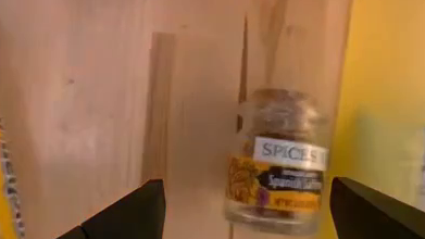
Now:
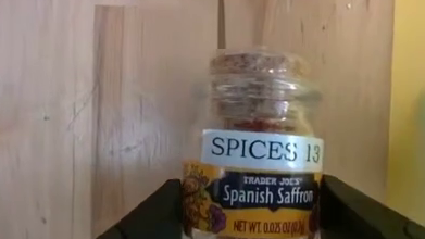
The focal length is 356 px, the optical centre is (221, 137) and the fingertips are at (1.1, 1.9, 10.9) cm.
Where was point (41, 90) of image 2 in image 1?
[108, 94]
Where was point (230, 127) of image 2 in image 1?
[274, 137]
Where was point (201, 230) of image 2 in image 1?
[248, 204]
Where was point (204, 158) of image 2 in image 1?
[257, 156]
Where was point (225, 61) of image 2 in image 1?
[268, 92]
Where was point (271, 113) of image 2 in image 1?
[299, 130]
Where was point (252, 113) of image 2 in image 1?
[287, 129]
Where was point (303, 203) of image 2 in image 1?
[317, 189]
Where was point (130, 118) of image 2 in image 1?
[175, 116]
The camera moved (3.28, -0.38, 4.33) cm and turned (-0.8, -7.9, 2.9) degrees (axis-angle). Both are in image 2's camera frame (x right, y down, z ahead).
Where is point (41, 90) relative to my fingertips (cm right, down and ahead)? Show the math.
Match in image 1: (108, 94)
Lens distortion: small
Corrected for the turn = (108, 94) rotated by (0.8, 7.9, -2.9) degrees = (158, 95)
Disparity in x = 158 − 41 = 117 px
Pixels from centre = 158 − 221 = -63 px
Depth = (focal length × move right − pixels from centre × move ahead) ÷ disparity = (356 × 3.28 − (-63) × 4.33) ÷ 117 = (1167.68 − (-272.79)) ÷ 117 = 1440.47 ÷ 117 = 12.3 cm
Right of the camera = (x − centre x) × depth ÷ focal length = (41 − 221) × 12.3 ÷ 356 = -6.2 cm
Down from the camera = (y − centre y) × depth ÷ focal length = (90 − 137) × 12.3 ÷ 356 = -1.6 cm
From the fingertips = (right, down, depth) − fingertips = (-6.2, -1.6, 12.3) − (1.1, 1.9, 10.9) = (-7.3, -3.5, 1.4) cm
If I closed now, would that point be between the fingertips? no
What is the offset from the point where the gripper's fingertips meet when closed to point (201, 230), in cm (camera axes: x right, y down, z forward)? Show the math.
Match in image 1: (248, 204)
Lens distortion: small
Corrected for the turn = (248, 204) rotated by (0.8, 7.9, -2.9) degrees = (301, 197)
Disparity in x = 301 − 201 = 100 px
Pixels from centre = 301 − 221 = 80 px
Depth = (focal length × move right − pixels from centre × move ahead) ÷ disparity = (356 × 3.28 − 80 × 4.33) ÷ 100 = (1167.68 − 346.4) ÷ 100 = 821.28 ÷ 100 = 8.2 cm
Right of the camera = (x − centre x) × depth ÷ focal length = (201 − 221) × 8.2 ÷ 356 = -0.5 cm
Down from the camera = (y − centre y) × depth ÷ focal length = (230 − 137) × 8.2 ÷ 356 = 2.1 cm
From the fingertips = (right, down, depth) − fingertips = (-0.5, 2.1, 8.2) − (1.1, 1.9, 10.9) = (-1.6, 0.2, -2.7) cm
If I closed now, would that point be between the fingertips? maybe
